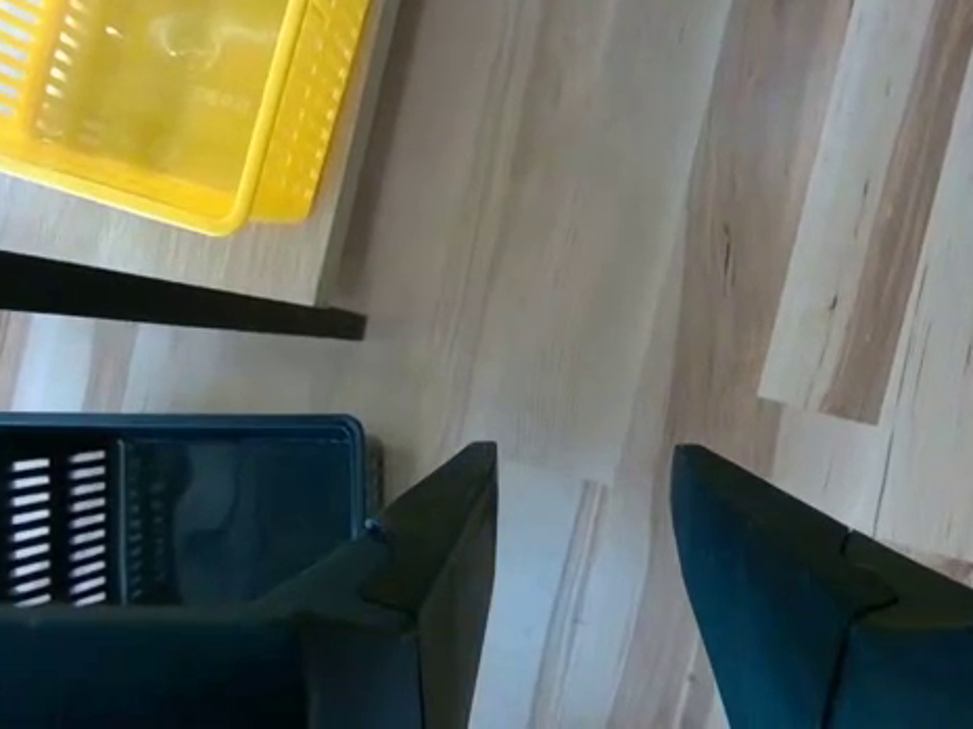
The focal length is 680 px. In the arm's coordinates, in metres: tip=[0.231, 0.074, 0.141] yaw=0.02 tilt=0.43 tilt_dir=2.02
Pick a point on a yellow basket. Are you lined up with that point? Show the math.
Yellow basket: pixel (138, 90)
Where the gripper would land: (640, 425)
Error right in the picture ≈ -0.189 m
Error up in the picture ≈ 0.132 m
Picture right, in the arm's axes = (cos(yaw), sin(yaw)) = (cos(0.02), sin(0.02)) = (1.000, 0.020)
Picture up, in the arm's axes = (-sin(yaw), cos(yaw)) = (-0.020, 1.000)
Move = error right × picture right + error up × picture up = -0.189 × (1.000, 0.020) + 0.132 × (-0.020, 1.000) = (-0.192, 0.128) m
Target = tip + move = (0.231, 0.074) + (-0.192, 0.128) = (0.039, 0.202) m
Length of the move = √((-0.192)² + 0.128²) = 0.231 m
Lined up (within 0.02 m)? 0.231 ≥ 0.02, so no
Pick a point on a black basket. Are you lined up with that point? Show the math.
Black basket: pixel (151, 508)
Where the gripper would land: (640, 425)
Error right in the picture ≈ -0.218 m
Error up in the picture ≈ -0.039 m
Picture right, in the arm's axes = (cos(yaw), sin(yaw)) = (cos(0.02), sin(0.02)) = (1.000, 0.020)
Picture up, in the arm's axes = (-sin(yaw), cos(yaw)) = (-0.020, 1.000)
Move = error right × picture right + error up × picture up = -0.218 × (1.000, 0.020) + (-0.039) × (-0.020, 1.000) = (-0.217, -0.043) m
Target = tip + move = (0.231, 0.074) + (-0.217, -0.043) = (0.014, 0.031) m
Length of the move = √((-0.217)² + (-0.043)²) = 0.221 m
Lined up (within 0.02 m)? 0.221 ≥ 0.02, so no
